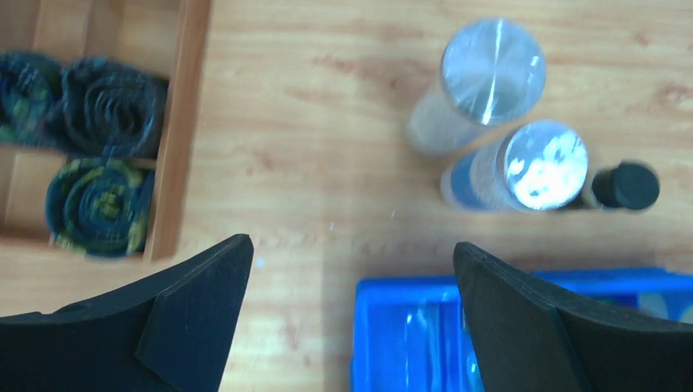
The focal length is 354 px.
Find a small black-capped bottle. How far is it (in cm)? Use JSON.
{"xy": [624, 186], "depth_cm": 27.5}
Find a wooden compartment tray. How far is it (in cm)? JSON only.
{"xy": [176, 163], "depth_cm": 33.9}
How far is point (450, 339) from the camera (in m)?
0.361
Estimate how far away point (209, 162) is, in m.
0.366
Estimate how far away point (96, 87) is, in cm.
31.8
